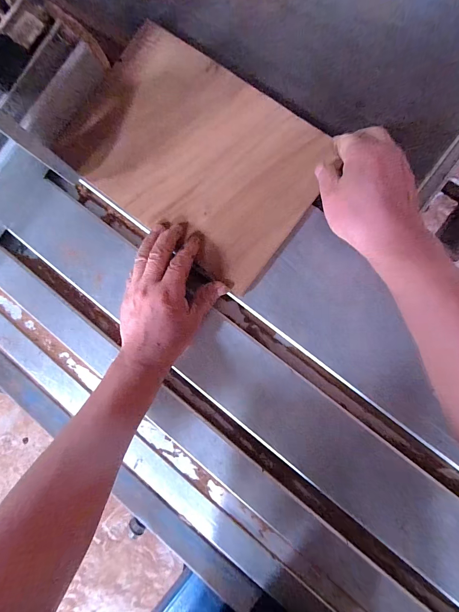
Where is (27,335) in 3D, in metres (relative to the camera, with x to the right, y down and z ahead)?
(-0.256, 0.037, 0.371)

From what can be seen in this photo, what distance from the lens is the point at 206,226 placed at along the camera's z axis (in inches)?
13.39

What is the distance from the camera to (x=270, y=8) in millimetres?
349

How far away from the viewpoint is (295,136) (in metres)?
0.332

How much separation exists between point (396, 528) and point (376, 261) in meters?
0.279

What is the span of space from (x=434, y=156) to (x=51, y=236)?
1.539 feet

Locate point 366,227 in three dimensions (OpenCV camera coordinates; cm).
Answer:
(11.6, -6.7, 24.9)

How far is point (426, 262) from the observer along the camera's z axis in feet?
0.727

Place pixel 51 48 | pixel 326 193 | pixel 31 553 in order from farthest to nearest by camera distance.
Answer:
pixel 51 48
pixel 326 193
pixel 31 553

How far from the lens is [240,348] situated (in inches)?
13.23

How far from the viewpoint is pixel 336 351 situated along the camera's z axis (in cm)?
32.8

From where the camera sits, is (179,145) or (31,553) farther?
(179,145)

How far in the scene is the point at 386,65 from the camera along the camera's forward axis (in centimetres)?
33.3

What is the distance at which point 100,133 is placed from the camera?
0.359m

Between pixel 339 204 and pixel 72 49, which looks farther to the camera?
pixel 72 49

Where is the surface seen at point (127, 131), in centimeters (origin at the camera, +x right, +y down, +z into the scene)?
(-12.5, -21.3, 35.9)

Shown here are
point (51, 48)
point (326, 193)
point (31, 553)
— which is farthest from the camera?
point (51, 48)

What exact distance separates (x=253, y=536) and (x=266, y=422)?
124mm

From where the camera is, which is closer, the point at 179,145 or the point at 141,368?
the point at 141,368

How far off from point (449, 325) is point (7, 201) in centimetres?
48.4

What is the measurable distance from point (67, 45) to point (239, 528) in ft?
1.867

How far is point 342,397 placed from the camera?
332mm

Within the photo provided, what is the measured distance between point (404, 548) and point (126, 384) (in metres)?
0.329
